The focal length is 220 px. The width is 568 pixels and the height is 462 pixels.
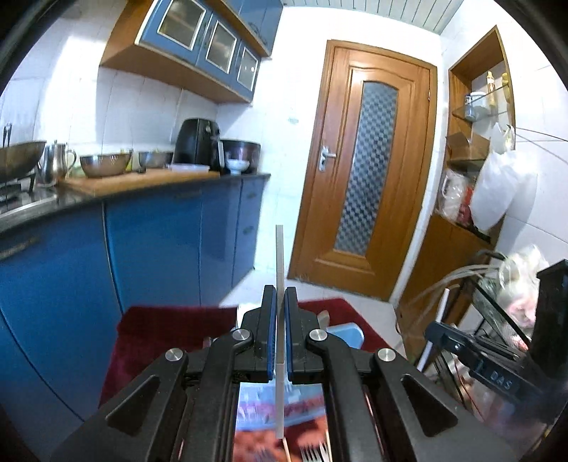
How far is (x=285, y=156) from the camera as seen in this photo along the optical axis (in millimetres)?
1510

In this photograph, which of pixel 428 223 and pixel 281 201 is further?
pixel 281 201

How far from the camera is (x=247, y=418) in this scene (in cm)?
20.0

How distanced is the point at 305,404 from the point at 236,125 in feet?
5.704

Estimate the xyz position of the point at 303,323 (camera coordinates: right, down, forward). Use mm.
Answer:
(9, 38, 91)

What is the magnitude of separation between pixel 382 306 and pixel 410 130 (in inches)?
53.29

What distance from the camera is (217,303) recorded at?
4.147ft

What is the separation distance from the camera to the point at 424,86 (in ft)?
3.490

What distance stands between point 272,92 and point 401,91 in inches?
37.96

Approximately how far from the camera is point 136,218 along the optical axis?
540 millimetres

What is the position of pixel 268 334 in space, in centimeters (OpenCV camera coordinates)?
(-0.6, 3.9, 8.1)

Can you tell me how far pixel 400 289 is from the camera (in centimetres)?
150.9

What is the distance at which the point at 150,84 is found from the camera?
81.1 cm

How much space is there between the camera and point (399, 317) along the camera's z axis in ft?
4.418

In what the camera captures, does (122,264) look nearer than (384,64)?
Yes

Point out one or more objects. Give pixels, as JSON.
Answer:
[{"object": "pale chopstick", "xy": [279, 256]}]

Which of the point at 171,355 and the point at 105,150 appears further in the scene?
the point at 105,150

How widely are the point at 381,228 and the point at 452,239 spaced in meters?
0.608
